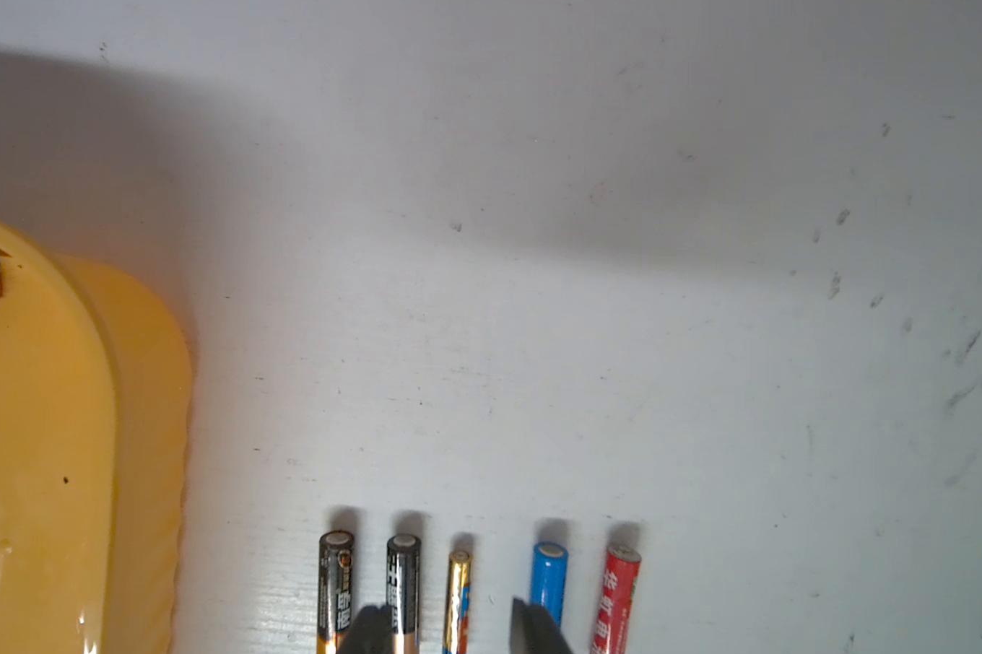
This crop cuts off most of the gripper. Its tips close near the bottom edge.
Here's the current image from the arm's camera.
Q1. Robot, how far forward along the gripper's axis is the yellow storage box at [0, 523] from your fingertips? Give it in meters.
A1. 0.082

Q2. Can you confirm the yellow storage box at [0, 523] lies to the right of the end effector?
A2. no

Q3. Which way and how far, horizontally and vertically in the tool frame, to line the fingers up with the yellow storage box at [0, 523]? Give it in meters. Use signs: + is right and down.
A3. [-0.179, 0.056]

